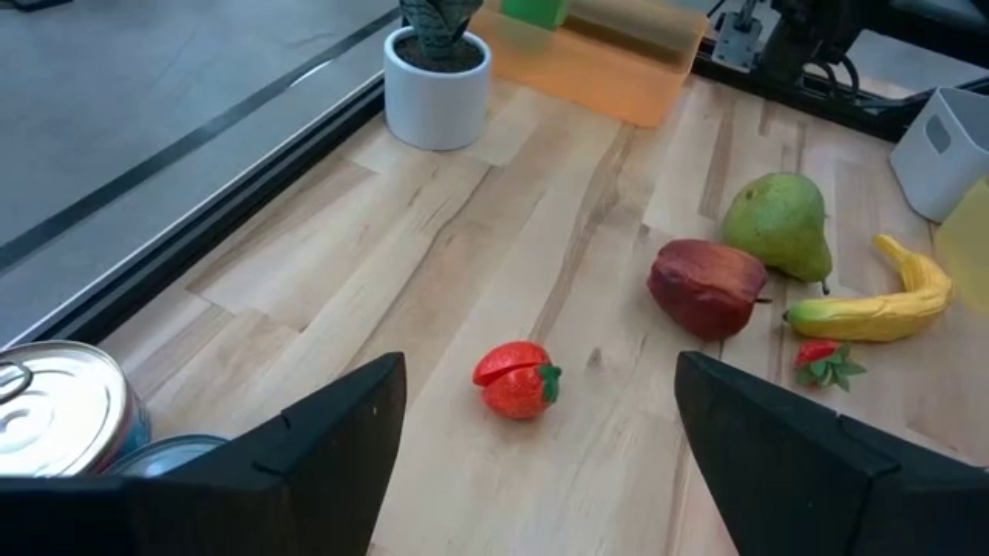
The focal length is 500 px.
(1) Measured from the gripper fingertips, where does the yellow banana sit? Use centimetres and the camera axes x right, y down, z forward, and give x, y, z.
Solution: (28.1, 0.7, 26.0)
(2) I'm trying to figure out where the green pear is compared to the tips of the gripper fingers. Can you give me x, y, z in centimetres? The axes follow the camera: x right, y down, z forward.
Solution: (20.5, -6.9, 27.7)
